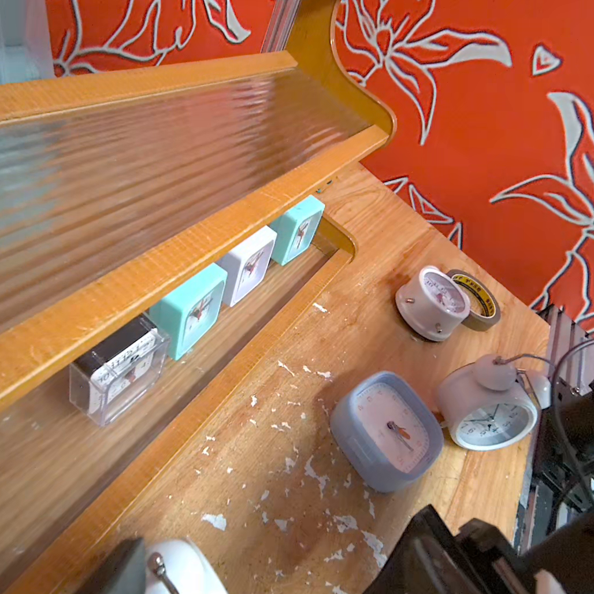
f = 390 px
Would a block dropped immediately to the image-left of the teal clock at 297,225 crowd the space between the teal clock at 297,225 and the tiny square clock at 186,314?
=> Yes
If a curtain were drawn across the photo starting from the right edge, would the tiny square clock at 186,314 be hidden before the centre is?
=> No
